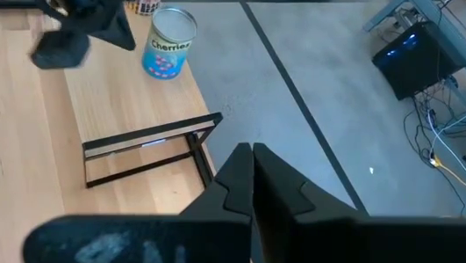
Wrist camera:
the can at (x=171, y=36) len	4.4 inches
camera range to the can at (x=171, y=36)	15.7 inches
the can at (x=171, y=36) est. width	2.5 inches
